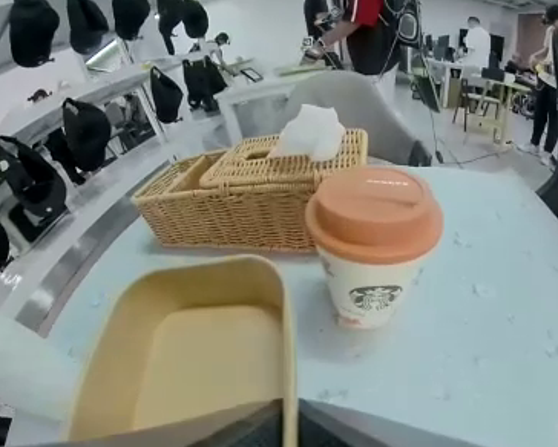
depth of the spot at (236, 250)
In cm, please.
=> 30.9 cm
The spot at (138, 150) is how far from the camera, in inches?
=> 51.9 in
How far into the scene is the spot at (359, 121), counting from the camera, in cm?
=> 75.6 cm
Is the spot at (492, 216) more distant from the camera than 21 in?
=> No
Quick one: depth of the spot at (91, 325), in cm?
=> 25.8 cm
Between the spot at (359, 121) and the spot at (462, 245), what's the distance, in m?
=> 0.636 m
